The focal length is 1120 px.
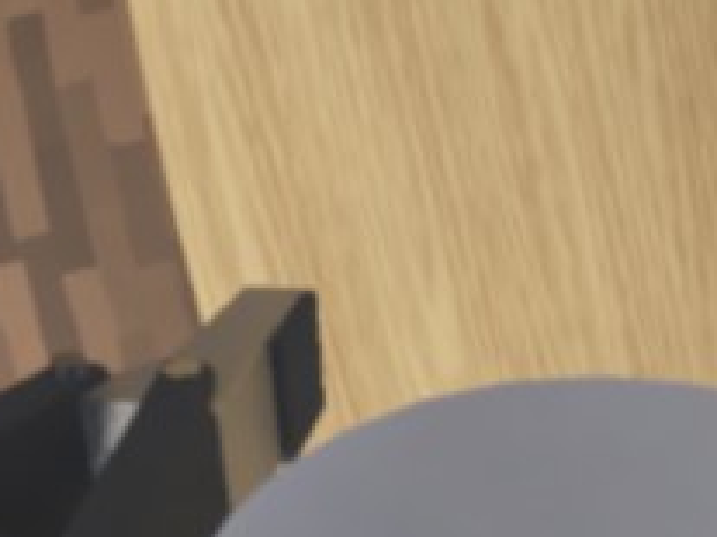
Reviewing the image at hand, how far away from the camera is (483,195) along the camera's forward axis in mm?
360

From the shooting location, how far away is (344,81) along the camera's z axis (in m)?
0.352

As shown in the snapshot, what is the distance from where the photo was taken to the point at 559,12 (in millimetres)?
353

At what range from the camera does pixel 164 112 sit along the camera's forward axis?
35.0cm

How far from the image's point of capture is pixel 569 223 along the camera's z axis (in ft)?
1.192
